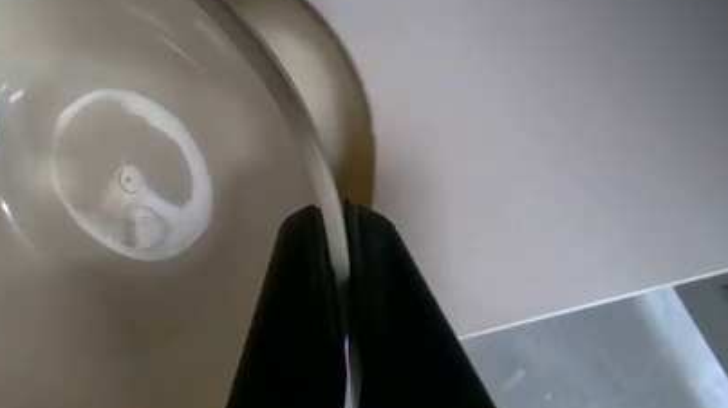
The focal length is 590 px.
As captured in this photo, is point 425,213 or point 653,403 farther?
point 653,403

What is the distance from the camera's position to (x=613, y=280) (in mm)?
207

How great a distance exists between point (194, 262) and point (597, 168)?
0.138 m

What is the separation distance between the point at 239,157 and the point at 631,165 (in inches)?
5.24

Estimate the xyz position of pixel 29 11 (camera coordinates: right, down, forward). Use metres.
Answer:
(-0.087, -0.050, 0.146)

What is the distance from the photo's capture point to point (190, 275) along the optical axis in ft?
0.575

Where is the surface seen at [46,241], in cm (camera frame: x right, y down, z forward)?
(-10.3, 1.2, 17.9)

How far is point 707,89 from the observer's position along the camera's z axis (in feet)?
0.685

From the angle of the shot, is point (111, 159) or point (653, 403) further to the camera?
point (653, 403)

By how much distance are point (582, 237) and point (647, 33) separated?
0.070 metres

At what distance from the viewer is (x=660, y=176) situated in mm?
209

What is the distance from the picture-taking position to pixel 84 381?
6.69 inches

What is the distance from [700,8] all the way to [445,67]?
8.1 centimetres

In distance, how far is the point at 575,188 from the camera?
8.35 inches

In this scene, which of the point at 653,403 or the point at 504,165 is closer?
the point at 504,165

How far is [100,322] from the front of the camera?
177 mm

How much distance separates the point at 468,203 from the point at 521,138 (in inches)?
1.12

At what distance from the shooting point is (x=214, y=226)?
0.172 m

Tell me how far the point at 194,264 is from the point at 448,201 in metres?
0.093

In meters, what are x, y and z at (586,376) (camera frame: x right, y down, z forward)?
(0.211, 0.167, 0.589)

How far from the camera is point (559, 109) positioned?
0.213 meters
